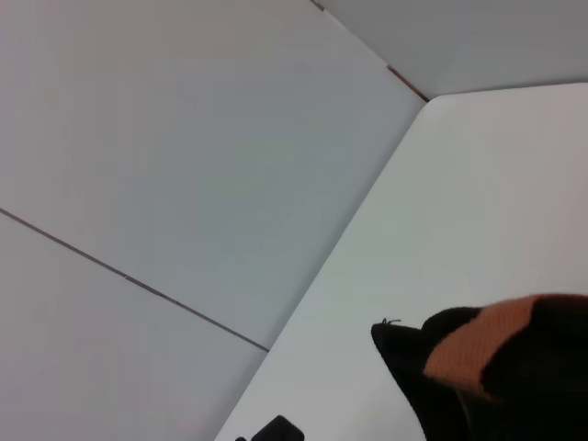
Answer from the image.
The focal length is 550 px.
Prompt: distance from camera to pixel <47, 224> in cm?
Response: 60.4

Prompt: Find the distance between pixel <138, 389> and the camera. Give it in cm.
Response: 67.3

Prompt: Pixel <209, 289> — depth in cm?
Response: 68.6

